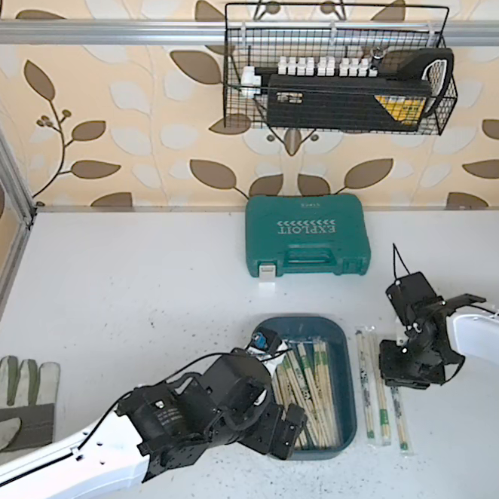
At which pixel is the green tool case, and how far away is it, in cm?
(286, 234), 111.7 cm
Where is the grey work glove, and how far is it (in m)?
(14, 411), 0.934 m
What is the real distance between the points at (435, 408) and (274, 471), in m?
0.29
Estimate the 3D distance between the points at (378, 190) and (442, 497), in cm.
63.7
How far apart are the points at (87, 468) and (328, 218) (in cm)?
76.3
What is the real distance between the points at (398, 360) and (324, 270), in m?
0.29
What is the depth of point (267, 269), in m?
1.08
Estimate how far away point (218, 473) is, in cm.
87.4
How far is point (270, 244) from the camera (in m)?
1.12
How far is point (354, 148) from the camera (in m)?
1.14
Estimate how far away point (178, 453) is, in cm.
54.3
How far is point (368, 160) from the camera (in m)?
1.16
